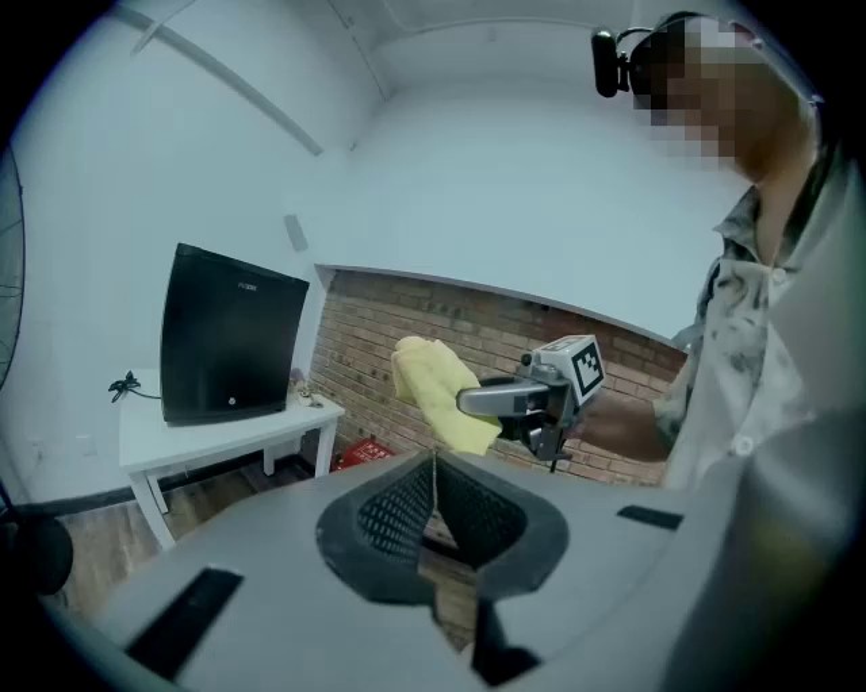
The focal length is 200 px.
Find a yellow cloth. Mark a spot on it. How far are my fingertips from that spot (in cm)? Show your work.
Where the fingertips would meet: at (446, 442), depth ≈ 11.0 cm
Yellow cloth: at (430, 373), depth ≈ 20.2 cm
Ahead = object depth − fingertip depth = 20.2 − 11.0 = 9.2 cm
Right of the fingertips ≈ -1.0 cm
Down from the fingertips ≈ -2.8 cm
Total distance = √(ahead² + right² + down²) = √(9.2² + (-1.0)² + (-2.8)²) = 9.7 cm
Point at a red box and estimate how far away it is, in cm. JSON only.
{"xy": [368, 450], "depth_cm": 96.0}
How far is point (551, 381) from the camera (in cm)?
21.2
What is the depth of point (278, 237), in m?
0.947
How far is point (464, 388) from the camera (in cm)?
21.5
